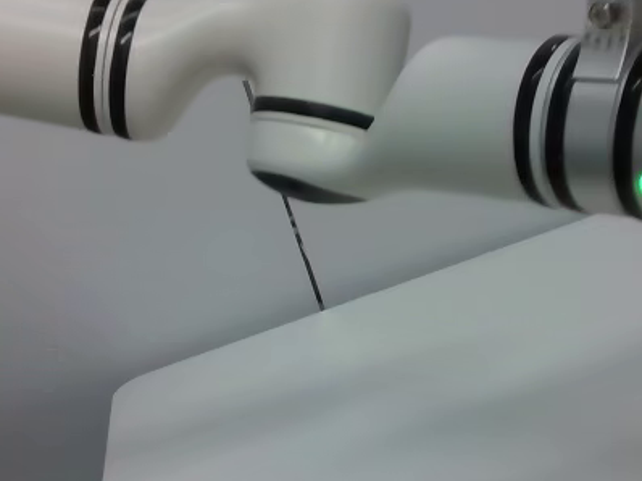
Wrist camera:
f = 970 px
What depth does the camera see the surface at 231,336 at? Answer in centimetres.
Approximately 90.0 cm.
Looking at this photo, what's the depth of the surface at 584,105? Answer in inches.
13.7 in, roughly.
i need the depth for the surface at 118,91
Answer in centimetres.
42.1 cm, roughly.
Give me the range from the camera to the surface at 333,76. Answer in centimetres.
Approximately 40.0 cm.
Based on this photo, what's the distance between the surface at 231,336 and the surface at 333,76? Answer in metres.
Best guess: 0.531 m.
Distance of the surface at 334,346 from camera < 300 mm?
no
